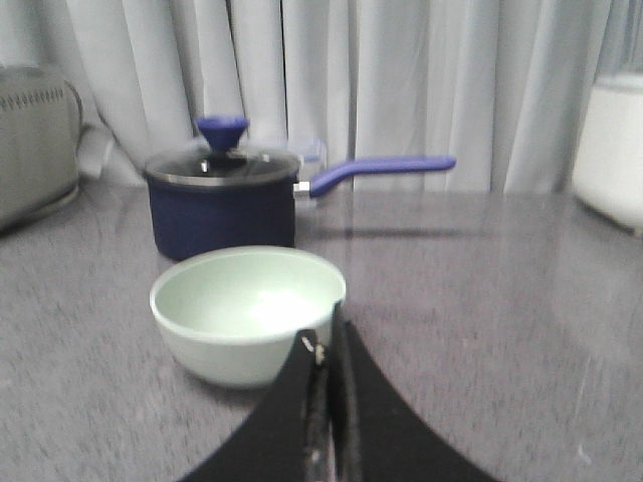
Looking at this photo, what's the depth of point 25,292? Write numbers in words.
=> forty-six centimetres
Next, the distance between point 481,375 and point 25,292. Write numbers in words.
=> forty centimetres
Tell me how far into the scene point 366,115 sits, measured from the camera. Write numbers in words.
=> seventy-three centimetres
Checking: how far is point 368,208 from my camera right now? Write numbers in words.
=> seventy centimetres
how far is it point 203,464 to point 14,298
Write numbers in words.
=> forty-six centimetres
Which one's further back, point 203,464 or point 23,275?
=> point 23,275
